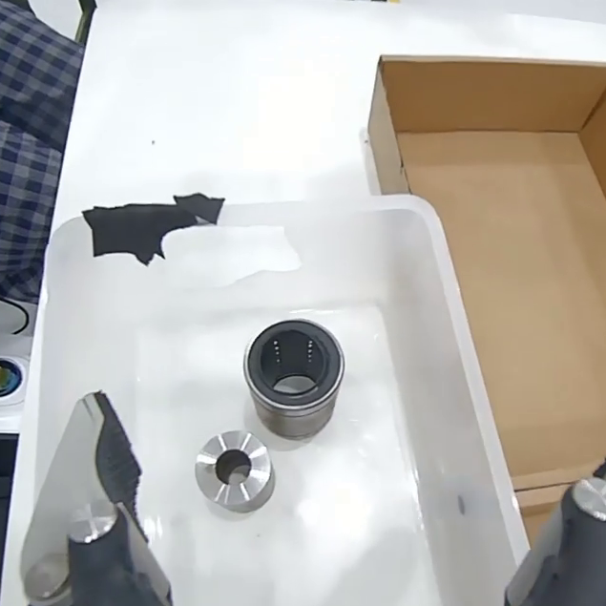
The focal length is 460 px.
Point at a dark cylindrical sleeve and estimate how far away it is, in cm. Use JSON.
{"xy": [295, 372], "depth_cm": 26.4}
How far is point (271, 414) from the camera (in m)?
0.241
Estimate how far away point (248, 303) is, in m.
0.303
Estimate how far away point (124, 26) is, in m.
0.408
